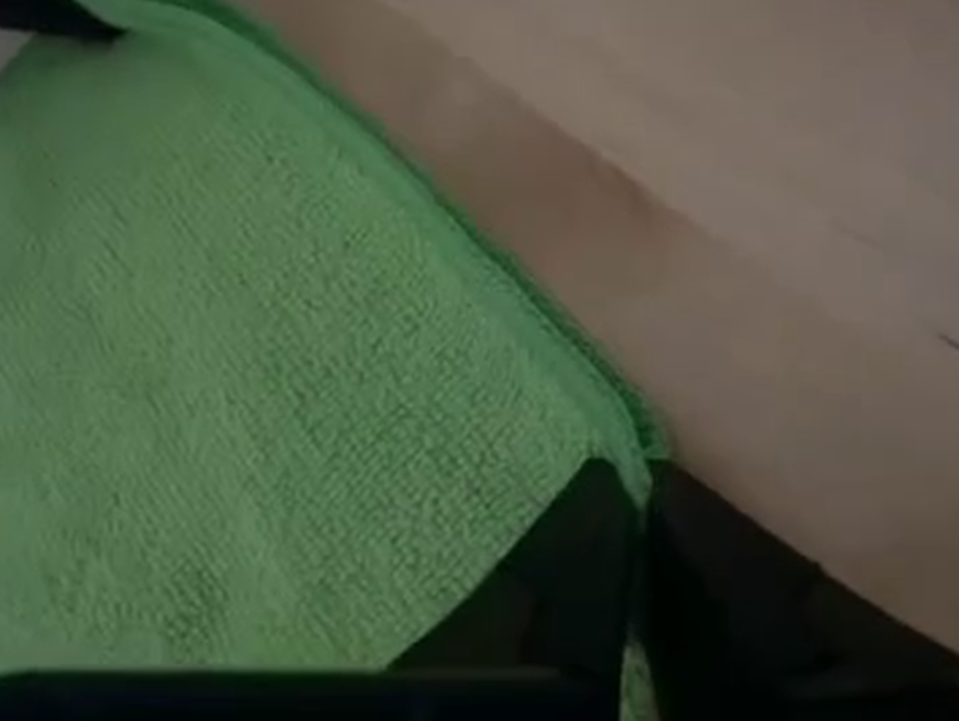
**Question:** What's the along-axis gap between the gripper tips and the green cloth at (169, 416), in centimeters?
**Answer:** 5.6

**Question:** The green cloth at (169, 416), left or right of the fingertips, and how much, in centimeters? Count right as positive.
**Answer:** -8.6

